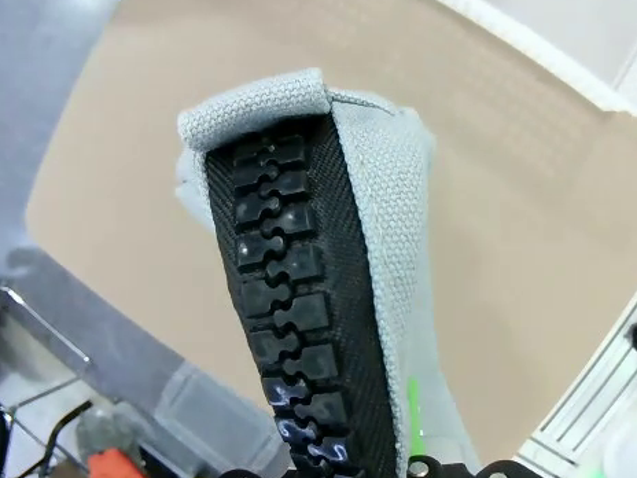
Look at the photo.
The camera sees the bag near <380, 197> at a depth of three inches.
The camera sees the spot at pixel <606, 427> at a depth of twenty-two inches.
The spot at pixel <544, 293> sits seventeen inches from the camera.
From the camera's viewpoint, the closer of the spot at pixel <386, 433> and the spot at pixel <190, 257> is the spot at pixel <386, 433>.
